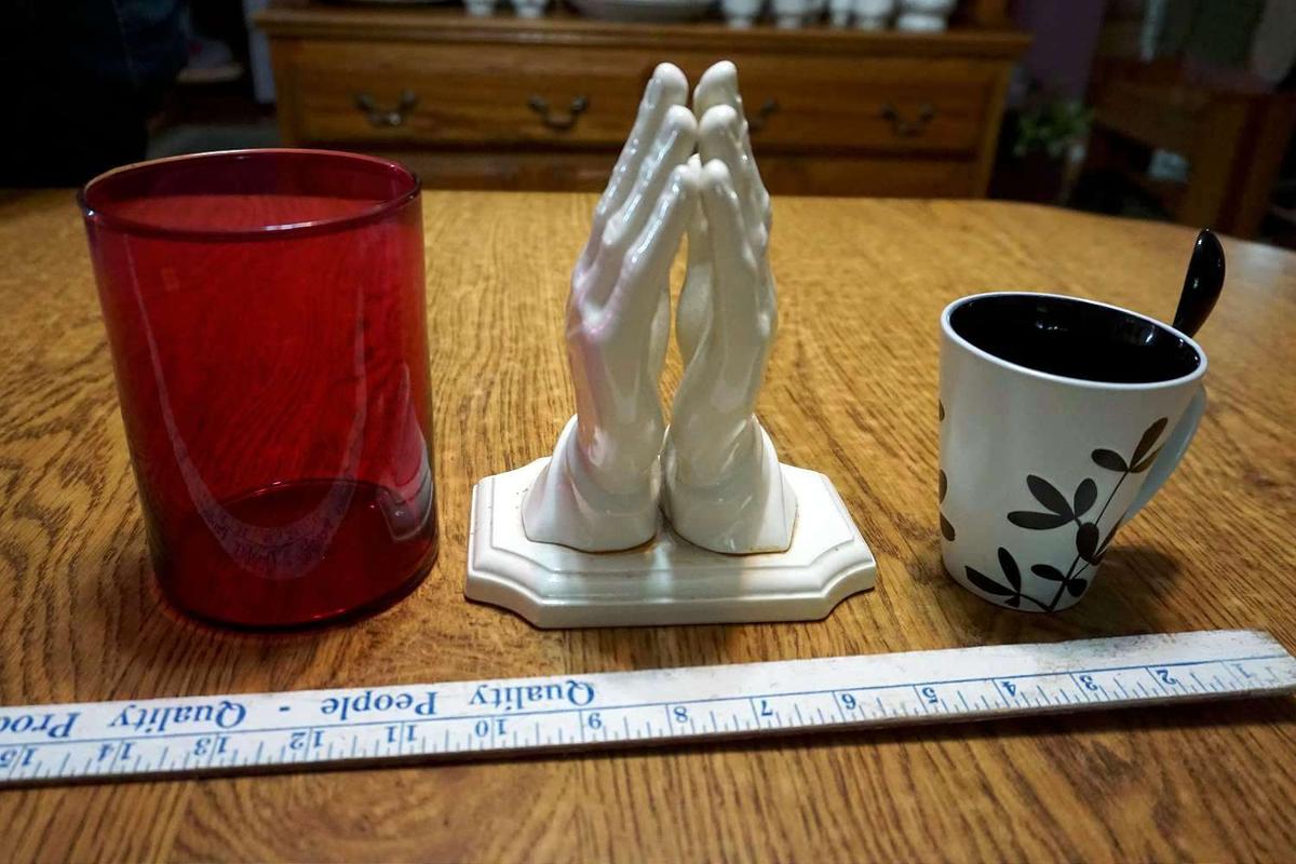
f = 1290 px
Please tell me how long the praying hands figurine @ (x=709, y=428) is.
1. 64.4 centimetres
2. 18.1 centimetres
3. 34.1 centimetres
2

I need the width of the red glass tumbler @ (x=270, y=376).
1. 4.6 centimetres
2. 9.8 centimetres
2

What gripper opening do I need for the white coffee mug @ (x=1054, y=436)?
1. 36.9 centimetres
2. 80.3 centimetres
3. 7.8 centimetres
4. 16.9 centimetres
3

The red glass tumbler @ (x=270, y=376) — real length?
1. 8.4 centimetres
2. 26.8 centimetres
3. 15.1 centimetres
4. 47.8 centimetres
3

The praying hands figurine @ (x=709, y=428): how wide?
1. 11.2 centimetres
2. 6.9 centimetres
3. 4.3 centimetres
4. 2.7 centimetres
1

